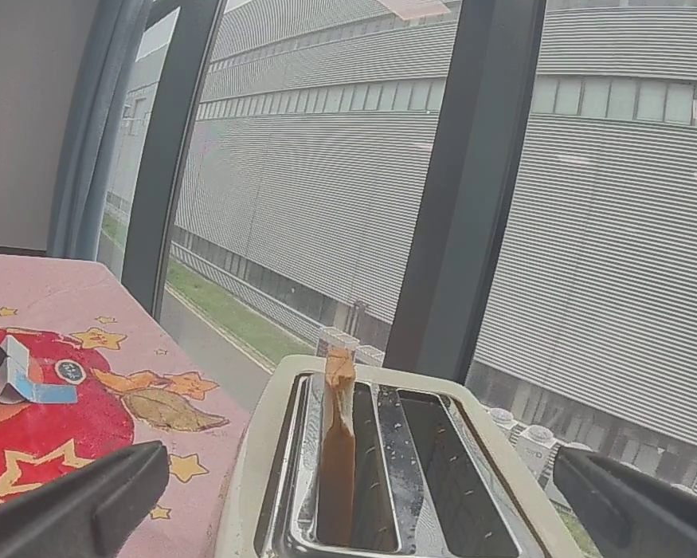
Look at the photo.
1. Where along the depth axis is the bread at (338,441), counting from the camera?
0.5ft
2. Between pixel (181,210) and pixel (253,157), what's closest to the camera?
Pixel (253,157)
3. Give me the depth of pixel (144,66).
6.7ft
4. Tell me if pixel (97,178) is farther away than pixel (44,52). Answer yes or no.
No
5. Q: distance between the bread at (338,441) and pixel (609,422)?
1.7ft
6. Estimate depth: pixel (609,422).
1.6ft
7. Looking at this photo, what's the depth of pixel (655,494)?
0.2ft
